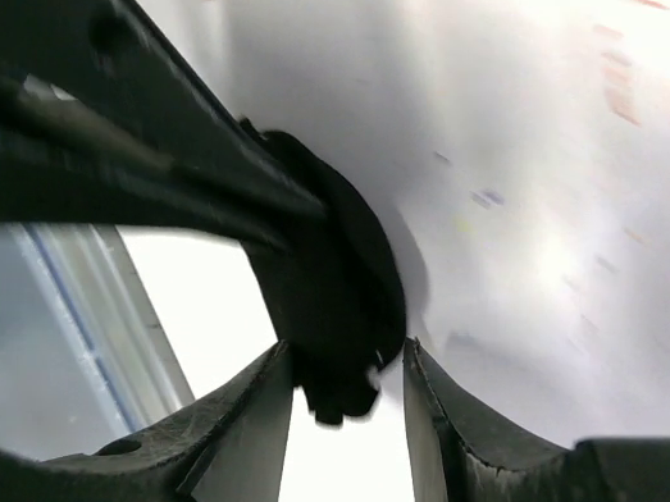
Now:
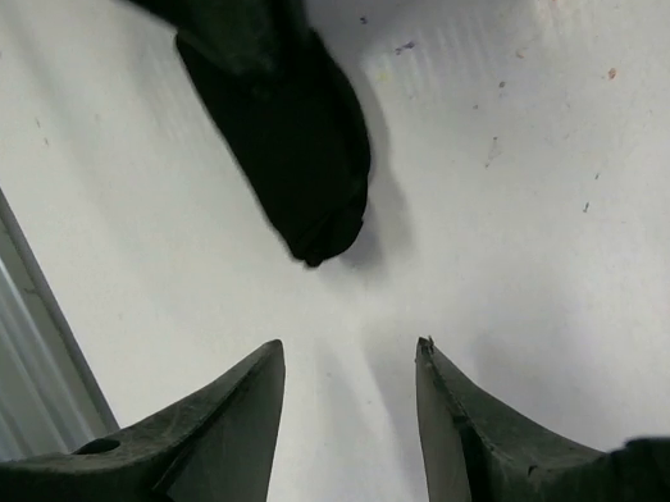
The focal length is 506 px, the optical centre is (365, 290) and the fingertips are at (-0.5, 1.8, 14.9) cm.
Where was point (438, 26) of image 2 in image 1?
[532, 179]
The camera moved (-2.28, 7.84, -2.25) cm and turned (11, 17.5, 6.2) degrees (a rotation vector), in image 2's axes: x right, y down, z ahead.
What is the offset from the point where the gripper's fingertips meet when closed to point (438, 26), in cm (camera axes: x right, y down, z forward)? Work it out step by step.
Match in image 1: (532, 179)
Lens distortion: small
Without the rotation = (532, 179) rotated by (-11, -17.5, -6.2) degrees = (363, 273)
Shift in y = 273 − 26 = 247 px
Pixels from centre = 273 − 290 = -17 px
Depth = (focal length × move down − pixels from centre × move ahead) ÷ shift = (506 × 7.84 − (-17) × (-2.25)) ÷ 247 = (3967.04 − 38.25) ÷ 247 = 3928.79 ÷ 247 = 15.9 cm
Right of the camera = (x − centre x) × depth ÷ focal length = (438 − 365) × 15.9 ÷ 506 = 2.3 cm
Down from the camera = (y − centre y) × depth ÷ focal length = (26 − 290) × 15.9 ÷ 506 = -8.3 cm
From the fingertips = (right, down, depth) − fingertips = (2.3, -8.3, 15.9) − (-0.5, 1.8, 14.9) = (2.8, -10.1, 1.0) cm
Between the fingers? no
